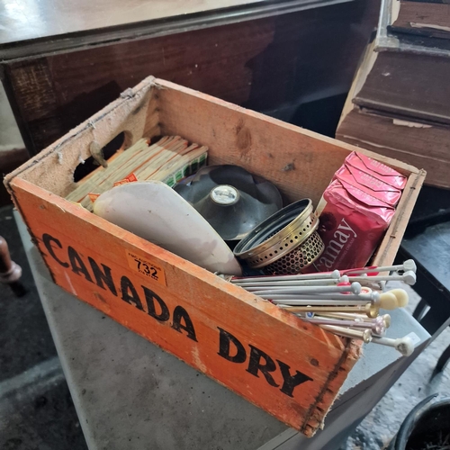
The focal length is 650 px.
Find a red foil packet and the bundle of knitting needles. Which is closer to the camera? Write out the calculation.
Red foil packet: at (350, 226), depth: about 77.4 cm
Bundle of knitting needles: at (340, 299), depth: about 62.5 cm
Depths: 62.5 < 77.4
Answer: bundle of knitting needles
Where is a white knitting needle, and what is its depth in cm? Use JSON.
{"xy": [292, 283], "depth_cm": 67.4}
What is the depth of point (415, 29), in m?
0.863
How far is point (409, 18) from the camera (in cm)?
85.6
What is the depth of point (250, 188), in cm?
93.0
